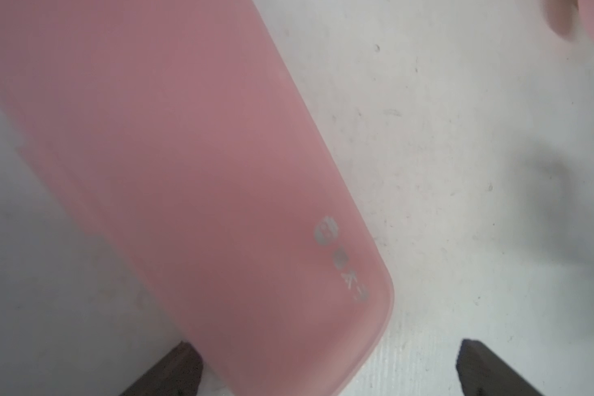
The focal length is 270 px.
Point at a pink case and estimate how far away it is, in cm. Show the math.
Location: (109, 33)
Opposite edges: (67, 207), (278, 54)
Size in the image = √((278 − 67)² + (207 − 54)²) = 261 px
Actual size ≈ 8.9 cm
Depth = focal length × actual size / size in the image = 270 × 8.9 / 261 = 9.2 cm
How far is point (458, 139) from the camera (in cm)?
17.4
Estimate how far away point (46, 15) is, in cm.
8.1
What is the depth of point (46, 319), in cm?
7.7
